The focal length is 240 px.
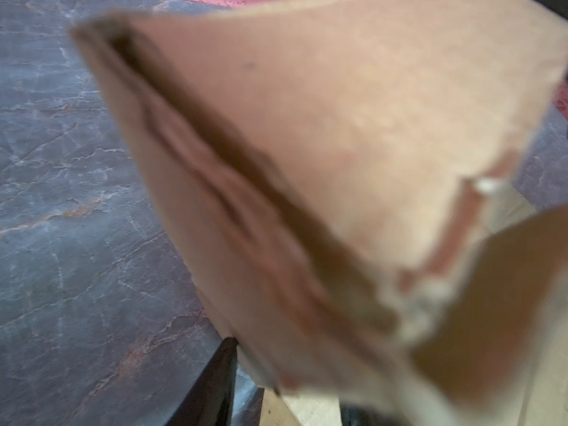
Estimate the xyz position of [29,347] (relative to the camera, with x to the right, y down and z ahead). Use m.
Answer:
(-0.140, 0.069, 0.133)

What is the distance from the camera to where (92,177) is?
0.584 feet

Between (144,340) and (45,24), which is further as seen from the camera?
(45,24)

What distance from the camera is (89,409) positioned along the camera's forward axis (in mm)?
129

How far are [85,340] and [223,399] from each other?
0.385 feet

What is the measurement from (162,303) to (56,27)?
263 millimetres

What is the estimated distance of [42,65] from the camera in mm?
204

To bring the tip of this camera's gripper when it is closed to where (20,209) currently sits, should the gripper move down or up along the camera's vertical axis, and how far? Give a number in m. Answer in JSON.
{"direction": "up", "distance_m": 0.052}

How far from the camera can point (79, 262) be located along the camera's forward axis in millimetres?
155

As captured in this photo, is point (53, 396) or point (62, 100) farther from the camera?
point (62, 100)

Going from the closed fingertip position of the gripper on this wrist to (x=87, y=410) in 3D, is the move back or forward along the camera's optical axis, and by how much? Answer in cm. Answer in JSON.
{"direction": "forward", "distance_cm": 3.5}

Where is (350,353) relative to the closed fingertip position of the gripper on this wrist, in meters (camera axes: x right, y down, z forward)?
(0.034, 0.016, 0.027)

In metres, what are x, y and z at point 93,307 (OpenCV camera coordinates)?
(-0.116, 0.054, 0.147)

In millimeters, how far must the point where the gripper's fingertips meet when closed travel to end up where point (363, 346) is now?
60

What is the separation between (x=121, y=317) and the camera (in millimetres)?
149

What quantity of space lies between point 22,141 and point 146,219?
0.104m

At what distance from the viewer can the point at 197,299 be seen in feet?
0.538

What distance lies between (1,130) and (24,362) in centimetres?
15.3

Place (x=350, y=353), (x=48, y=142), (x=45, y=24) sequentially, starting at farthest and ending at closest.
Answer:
(x=45, y=24), (x=48, y=142), (x=350, y=353)

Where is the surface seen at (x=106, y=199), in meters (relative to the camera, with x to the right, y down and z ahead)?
(-0.128, -0.009, 0.174)

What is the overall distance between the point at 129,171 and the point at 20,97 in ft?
0.332

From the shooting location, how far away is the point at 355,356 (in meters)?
0.120

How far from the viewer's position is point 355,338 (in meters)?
0.132

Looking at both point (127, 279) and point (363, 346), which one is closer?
point (363, 346)

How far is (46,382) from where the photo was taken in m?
0.129

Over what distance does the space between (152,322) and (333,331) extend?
0.112m

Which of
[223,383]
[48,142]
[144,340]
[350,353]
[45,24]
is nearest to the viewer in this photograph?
[223,383]
